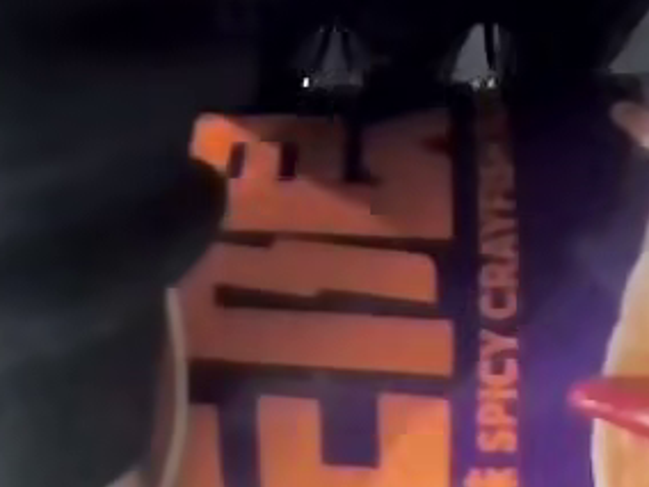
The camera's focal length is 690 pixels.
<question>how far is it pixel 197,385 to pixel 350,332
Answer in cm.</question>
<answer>It's about 1.9 centimeters.</answer>
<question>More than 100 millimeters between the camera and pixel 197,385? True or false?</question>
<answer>false</answer>
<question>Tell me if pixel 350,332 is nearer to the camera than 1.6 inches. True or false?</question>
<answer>false</answer>
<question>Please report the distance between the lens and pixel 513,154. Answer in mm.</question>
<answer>84 millimeters or so.</answer>
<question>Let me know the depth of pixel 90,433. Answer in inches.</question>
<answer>It's roughly 2.3 inches from the lens.</answer>
